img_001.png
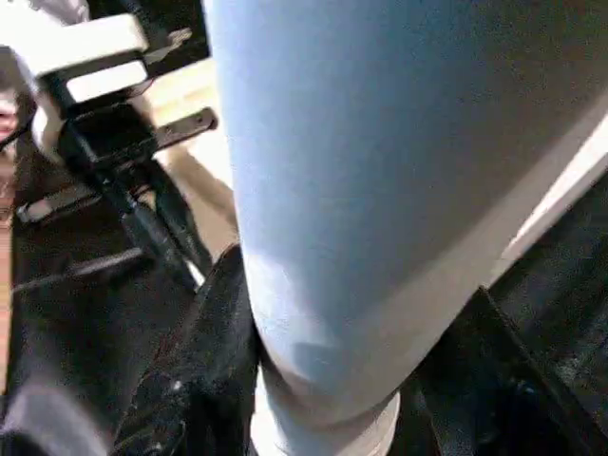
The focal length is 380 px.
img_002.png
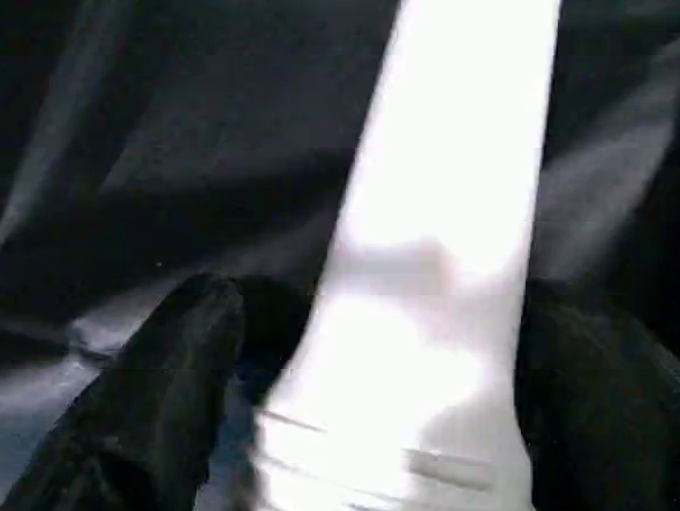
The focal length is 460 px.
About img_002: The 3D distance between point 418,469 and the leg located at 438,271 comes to 3.3 cm.
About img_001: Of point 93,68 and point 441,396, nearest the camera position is point 441,396.
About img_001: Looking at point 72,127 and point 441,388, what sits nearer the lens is point 441,388.
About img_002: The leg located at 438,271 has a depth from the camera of 8.1 cm.
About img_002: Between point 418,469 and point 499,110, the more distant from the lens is point 499,110.
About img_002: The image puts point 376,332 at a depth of 7.8 cm.
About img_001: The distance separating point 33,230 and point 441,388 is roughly 26.9 cm.
